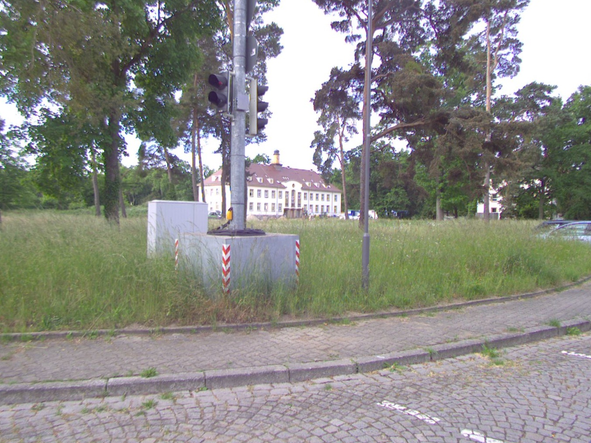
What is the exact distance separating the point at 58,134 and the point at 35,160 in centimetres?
137

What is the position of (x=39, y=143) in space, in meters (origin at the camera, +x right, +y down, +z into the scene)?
(-9.71, -2.83, 15.74)

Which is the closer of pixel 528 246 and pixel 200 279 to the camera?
pixel 200 279

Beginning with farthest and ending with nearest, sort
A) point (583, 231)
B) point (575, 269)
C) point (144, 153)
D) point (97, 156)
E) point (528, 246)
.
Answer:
point (144, 153), point (97, 156), point (583, 231), point (575, 269), point (528, 246)

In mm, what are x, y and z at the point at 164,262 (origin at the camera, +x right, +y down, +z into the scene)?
(-1806, 543, 5832)

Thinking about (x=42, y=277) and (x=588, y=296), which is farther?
(x=588, y=296)

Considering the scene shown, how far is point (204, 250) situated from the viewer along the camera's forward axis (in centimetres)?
619

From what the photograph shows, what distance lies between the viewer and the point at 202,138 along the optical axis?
2263 inches

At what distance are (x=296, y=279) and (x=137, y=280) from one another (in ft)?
7.39

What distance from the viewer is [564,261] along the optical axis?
9.14m

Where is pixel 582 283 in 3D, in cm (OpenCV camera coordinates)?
(621, 130, 986)

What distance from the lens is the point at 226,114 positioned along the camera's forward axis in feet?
21.5

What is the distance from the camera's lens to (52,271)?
5777mm

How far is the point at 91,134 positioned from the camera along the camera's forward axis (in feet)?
52.9

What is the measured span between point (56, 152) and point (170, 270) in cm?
1223

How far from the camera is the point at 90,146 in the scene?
663 inches

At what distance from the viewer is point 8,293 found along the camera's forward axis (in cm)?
514

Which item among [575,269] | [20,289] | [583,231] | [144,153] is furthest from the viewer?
[144,153]

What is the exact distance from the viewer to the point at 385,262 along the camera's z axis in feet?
28.1

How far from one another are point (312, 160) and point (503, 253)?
63.3m

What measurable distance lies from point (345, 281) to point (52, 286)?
4.19 m

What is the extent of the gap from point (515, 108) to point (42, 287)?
213 feet

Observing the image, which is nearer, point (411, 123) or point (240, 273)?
point (240, 273)
